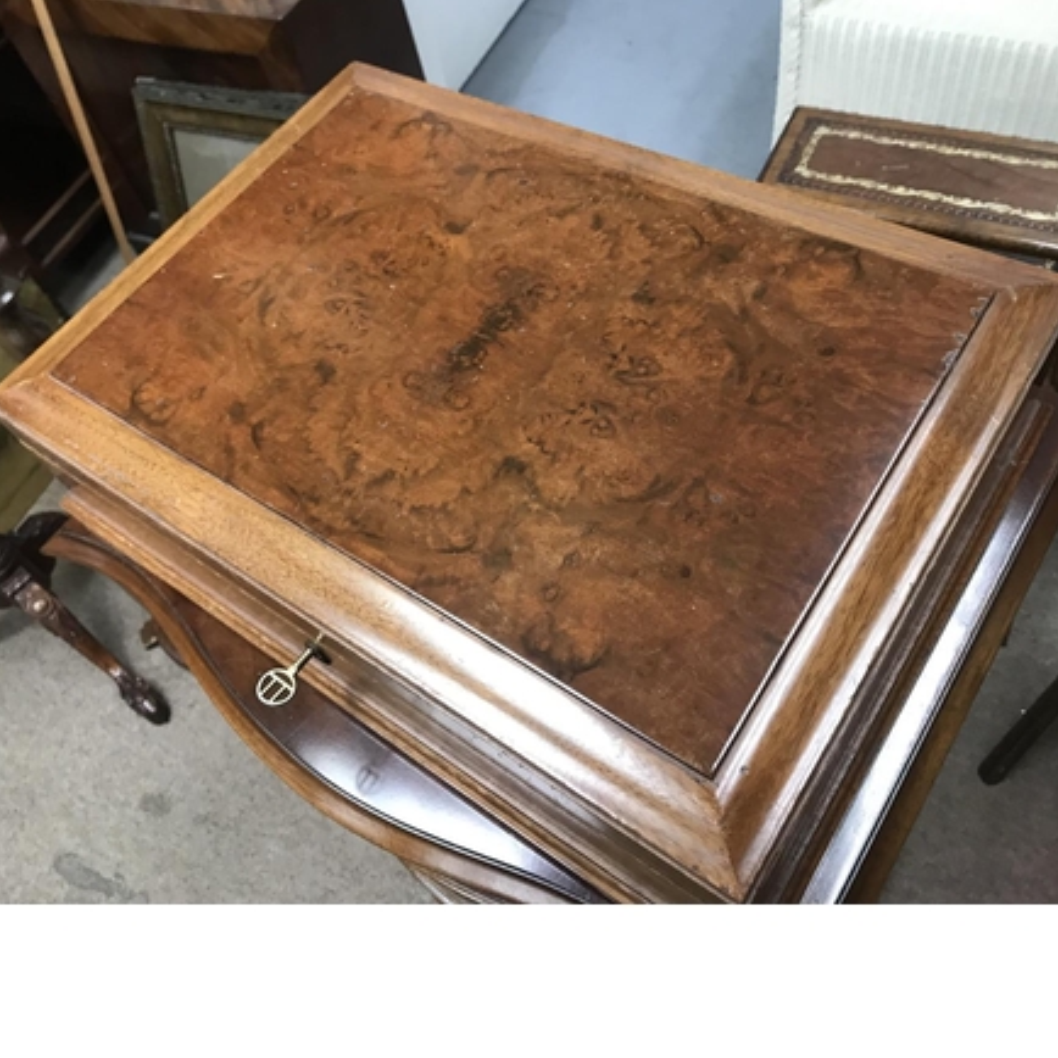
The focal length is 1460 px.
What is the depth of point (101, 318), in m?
0.701
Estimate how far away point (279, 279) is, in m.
0.706
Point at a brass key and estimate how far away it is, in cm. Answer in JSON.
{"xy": [288, 676], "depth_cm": 63.9}
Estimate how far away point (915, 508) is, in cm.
59.3
